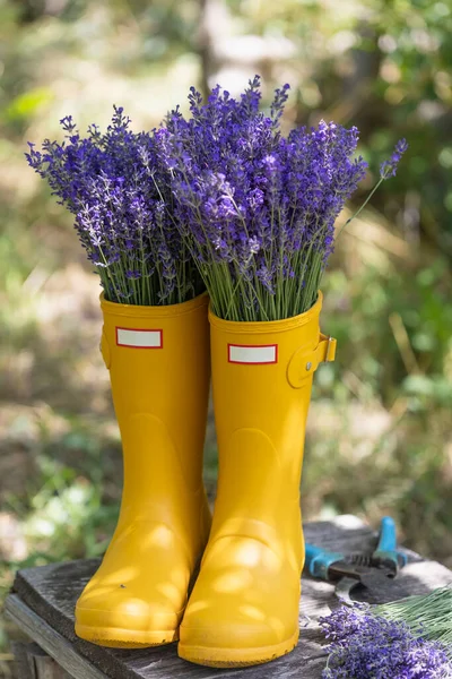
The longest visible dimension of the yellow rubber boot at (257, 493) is 30 cm.
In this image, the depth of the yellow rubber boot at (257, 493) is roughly 114 cm.
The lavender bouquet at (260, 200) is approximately 18 cm in width.
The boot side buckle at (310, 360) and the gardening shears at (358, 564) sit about 26 cm from each other.
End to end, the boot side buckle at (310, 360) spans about 5 cm.
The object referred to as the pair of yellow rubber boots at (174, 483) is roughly 32 cm long.
